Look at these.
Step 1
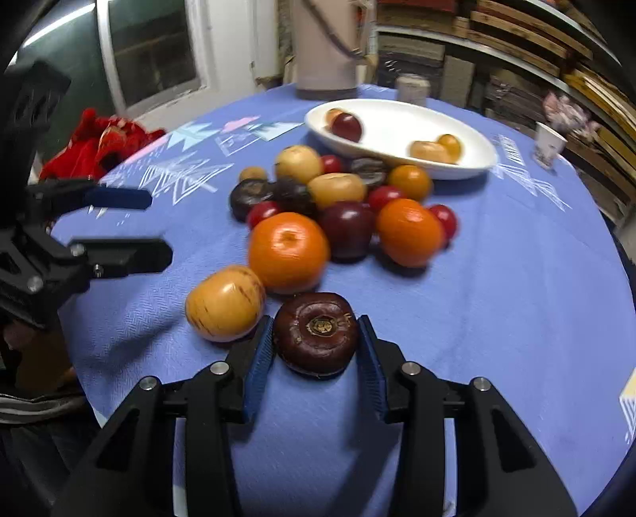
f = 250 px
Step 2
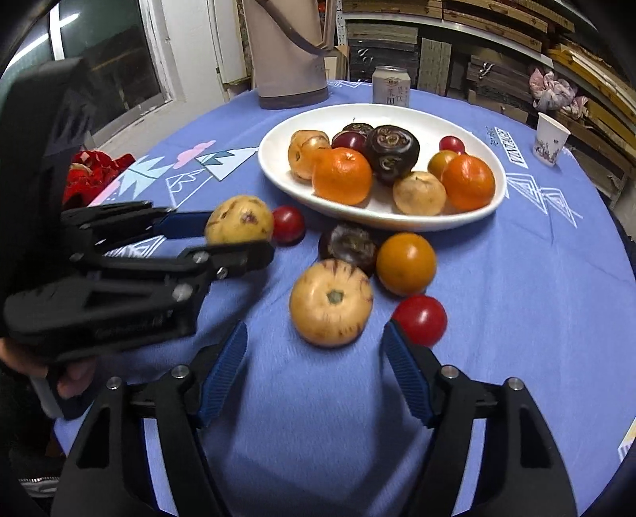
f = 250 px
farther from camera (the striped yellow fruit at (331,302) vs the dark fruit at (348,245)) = The dark fruit.
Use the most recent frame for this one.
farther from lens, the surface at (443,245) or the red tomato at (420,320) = The surface at (443,245).
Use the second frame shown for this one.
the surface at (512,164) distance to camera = 25.0 centimetres.
